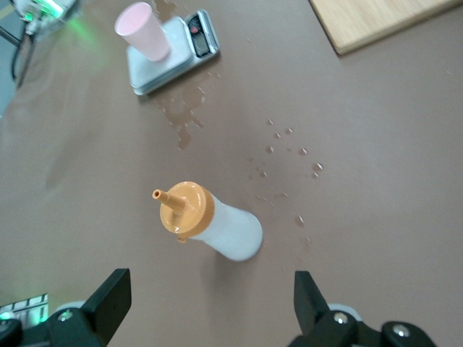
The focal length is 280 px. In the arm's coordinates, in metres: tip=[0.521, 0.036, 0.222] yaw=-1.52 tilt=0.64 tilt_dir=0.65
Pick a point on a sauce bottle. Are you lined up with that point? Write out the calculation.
Sauce bottle: pixel (213, 223)
Spot straight below the gripper: (293, 284)
Error right in the image ≈ -0.046 m
Error up in the image ≈ 0.054 m
Image right, in the arm's axes = (cos(yaw), sin(yaw)) = (cos(-1.52), sin(-1.52)) = (0.051, -0.999)
Image up, in the arm's axes = (-sin(yaw), cos(yaw)) = (0.999, 0.051)
Move = error right × image right + error up × image up = -0.046 × (0.051, -0.999) + 0.054 × (0.999, 0.051) = (0.052, 0.049) m
New position = tip + move = (0.521, 0.036) + (0.052, 0.049) = (0.573, 0.085) m
Distance to move = √(0.052² + 0.049²) = 0.071 m
Lined up (within 0.02 m)? 0.071 ≥ 0.02, so no
